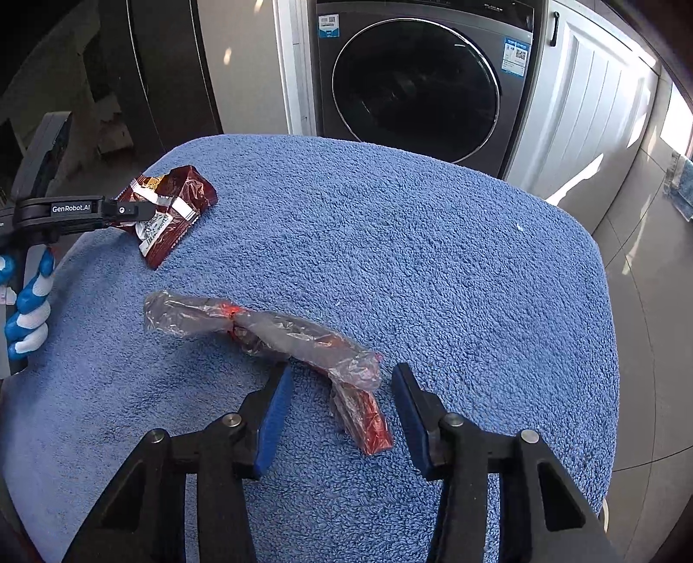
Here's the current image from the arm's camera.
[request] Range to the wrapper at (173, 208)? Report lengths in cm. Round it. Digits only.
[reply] 18
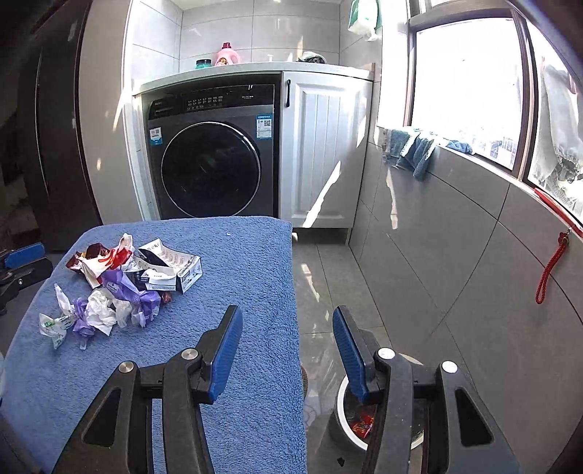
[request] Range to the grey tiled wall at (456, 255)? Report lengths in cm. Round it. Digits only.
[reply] 43
